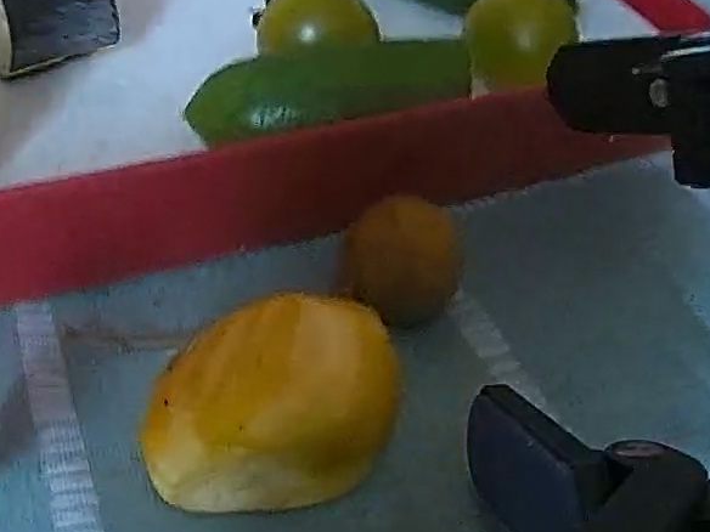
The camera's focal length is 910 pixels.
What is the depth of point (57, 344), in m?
0.186
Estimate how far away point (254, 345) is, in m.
0.154
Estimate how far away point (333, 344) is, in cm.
15.4
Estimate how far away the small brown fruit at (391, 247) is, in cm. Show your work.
Actual size ≈ 2.6 cm
Endpoints: (355, 221), (455, 295)
Size in the image = sqrt((455 - 355)^2 + (295 - 221)^2) = 124 px
Depth = focal length * actual size / size in the image = 910 * 2.6 / 124 = 19.1 cm
